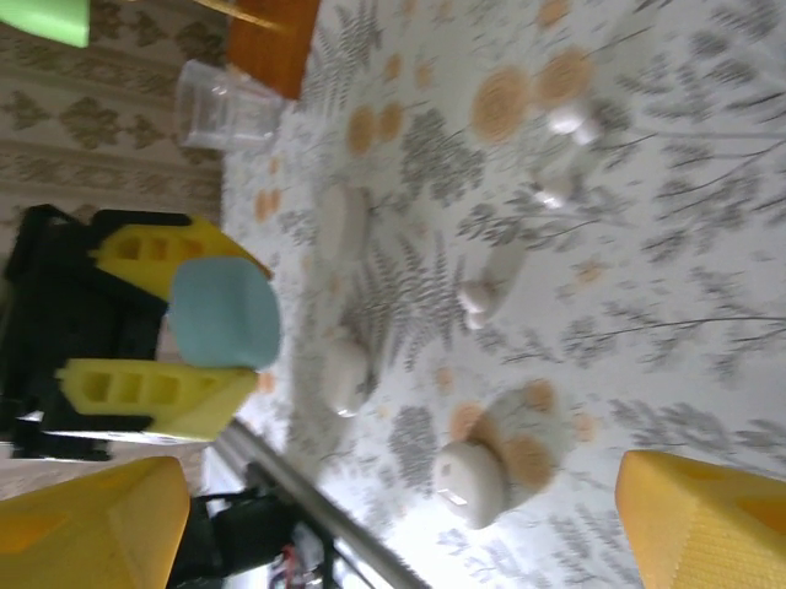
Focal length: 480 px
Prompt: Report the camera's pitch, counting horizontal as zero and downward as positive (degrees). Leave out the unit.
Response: 37

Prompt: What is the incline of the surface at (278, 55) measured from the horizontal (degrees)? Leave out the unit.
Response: 1

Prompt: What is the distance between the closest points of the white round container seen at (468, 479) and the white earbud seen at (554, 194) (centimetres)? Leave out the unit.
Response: 14

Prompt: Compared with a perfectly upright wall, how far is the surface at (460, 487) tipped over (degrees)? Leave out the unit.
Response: 87

